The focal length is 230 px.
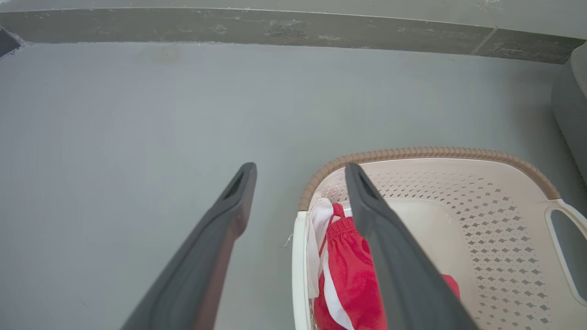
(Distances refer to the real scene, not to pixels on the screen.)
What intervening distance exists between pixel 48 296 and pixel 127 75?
1.236 ft

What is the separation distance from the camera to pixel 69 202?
1.079 feet

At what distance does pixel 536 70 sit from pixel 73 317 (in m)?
0.96

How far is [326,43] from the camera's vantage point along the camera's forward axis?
466 millimetres

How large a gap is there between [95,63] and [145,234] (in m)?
0.37

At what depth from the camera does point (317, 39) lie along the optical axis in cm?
45.8

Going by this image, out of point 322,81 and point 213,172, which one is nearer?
point 213,172

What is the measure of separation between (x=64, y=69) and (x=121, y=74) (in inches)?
4.85

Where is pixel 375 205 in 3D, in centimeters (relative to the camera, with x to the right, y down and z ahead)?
(3.0, 1.7, 8.1)

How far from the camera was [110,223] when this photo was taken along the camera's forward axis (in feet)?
1.05

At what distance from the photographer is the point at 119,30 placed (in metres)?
0.43

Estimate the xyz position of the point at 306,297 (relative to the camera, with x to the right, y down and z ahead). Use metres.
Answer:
(0.010, 0.106, 0.168)

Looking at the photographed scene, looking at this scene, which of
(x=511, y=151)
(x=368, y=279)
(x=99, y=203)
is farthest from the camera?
(x=511, y=151)

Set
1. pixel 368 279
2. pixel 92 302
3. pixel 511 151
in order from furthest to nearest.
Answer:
pixel 511 151 > pixel 92 302 > pixel 368 279

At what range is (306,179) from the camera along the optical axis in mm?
361

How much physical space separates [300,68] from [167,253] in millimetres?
390

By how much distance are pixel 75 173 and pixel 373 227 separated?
1.521 feet

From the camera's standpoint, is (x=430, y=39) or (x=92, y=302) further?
(x=430, y=39)

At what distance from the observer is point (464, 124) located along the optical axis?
415mm

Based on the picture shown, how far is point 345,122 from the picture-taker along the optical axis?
0.41 meters

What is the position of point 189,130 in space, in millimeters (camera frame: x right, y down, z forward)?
(-178, -46, 386)

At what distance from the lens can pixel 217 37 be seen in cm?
45.2

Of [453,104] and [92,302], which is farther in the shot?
[453,104]
